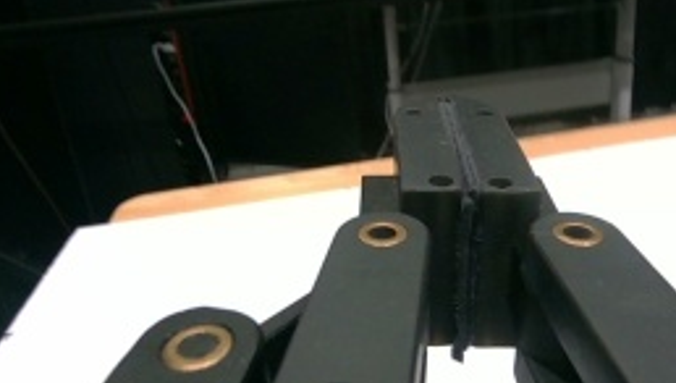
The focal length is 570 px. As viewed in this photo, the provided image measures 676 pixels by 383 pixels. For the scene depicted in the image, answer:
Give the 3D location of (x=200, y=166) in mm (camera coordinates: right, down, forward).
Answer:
(-486, -91, 2114)

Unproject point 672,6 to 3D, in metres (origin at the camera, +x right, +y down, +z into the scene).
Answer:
(1.296, -0.717, 2.043)

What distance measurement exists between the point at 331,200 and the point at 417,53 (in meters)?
1.82

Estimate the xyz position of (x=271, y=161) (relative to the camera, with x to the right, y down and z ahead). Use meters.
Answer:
(-0.258, -0.121, 2.312)

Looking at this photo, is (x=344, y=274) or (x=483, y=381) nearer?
(x=344, y=274)

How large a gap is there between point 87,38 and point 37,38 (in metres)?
0.10

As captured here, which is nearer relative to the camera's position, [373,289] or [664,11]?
[373,289]

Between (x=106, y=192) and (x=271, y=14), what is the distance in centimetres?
71.7

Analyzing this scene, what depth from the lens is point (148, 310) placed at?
1.108ft

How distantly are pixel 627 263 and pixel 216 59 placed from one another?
2.22 meters

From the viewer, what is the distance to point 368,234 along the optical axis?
80 millimetres

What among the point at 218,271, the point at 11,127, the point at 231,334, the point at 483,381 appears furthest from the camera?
the point at 11,127

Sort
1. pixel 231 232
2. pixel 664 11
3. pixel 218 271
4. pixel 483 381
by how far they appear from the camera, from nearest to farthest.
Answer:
pixel 483 381, pixel 218 271, pixel 231 232, pixel 664 11

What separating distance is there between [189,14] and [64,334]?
0.94m

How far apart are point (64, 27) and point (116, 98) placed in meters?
0.33

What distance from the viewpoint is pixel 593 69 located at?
189.7cm

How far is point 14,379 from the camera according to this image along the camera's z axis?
29.9 cm

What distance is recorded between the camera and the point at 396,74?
68.74 inches

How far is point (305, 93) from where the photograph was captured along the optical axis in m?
2.21

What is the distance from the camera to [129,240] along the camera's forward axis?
1.400 ft

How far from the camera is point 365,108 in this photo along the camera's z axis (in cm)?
213.5

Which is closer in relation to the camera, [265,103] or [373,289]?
[373,289]

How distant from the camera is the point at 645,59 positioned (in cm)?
212.4
